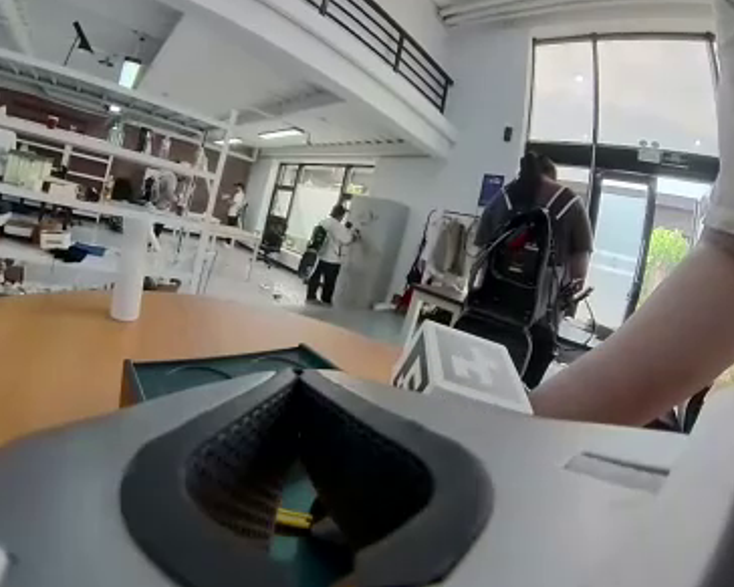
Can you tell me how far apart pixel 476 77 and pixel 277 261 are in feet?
15.385

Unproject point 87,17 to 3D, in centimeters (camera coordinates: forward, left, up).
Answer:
(140.3, 270.8, 268.8)

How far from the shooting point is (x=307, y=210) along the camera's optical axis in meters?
5.481

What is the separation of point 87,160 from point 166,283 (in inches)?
189.31

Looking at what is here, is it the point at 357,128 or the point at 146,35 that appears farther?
the point at 357,128

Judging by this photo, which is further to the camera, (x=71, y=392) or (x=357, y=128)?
(x=357, y=128)

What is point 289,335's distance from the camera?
27.35 inches

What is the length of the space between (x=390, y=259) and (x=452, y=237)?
1026 mm

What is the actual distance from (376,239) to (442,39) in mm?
3332

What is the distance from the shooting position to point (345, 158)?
5109 millimetres

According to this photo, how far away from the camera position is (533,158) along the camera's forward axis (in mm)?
1205

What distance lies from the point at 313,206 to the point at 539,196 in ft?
15.774

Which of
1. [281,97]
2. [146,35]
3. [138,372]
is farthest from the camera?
[281,97]

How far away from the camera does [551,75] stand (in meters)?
3.387

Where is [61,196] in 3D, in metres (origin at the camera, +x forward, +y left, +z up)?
(1.255, 1.911, 0.526)

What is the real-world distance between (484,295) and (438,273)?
301.8cm

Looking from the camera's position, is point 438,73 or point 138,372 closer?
point 138,372

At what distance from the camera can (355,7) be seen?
7.727 feet

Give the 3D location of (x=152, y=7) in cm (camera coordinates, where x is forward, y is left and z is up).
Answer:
(148.7, 181.2, 249.9)

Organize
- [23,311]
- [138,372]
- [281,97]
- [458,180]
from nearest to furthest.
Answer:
[138,372]
[23,311]
[281,97]
[458,180]

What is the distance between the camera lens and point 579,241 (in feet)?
3.575

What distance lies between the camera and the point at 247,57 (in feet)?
7.781

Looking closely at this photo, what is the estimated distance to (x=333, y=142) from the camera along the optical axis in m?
4.989
